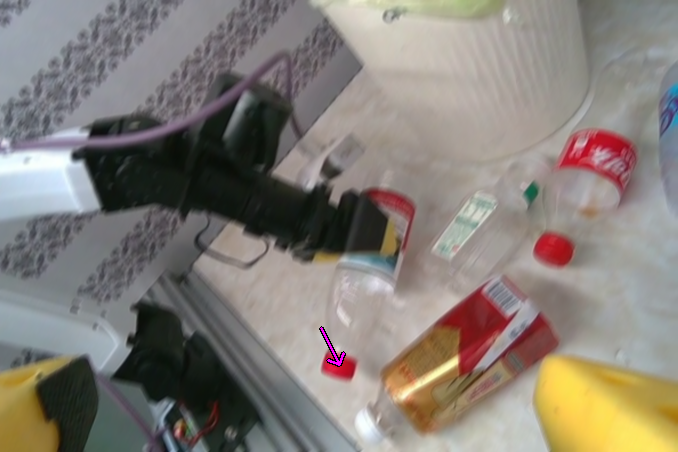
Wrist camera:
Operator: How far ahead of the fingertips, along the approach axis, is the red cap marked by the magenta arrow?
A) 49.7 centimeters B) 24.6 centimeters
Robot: B)
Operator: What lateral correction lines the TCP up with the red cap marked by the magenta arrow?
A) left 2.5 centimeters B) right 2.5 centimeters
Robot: B)
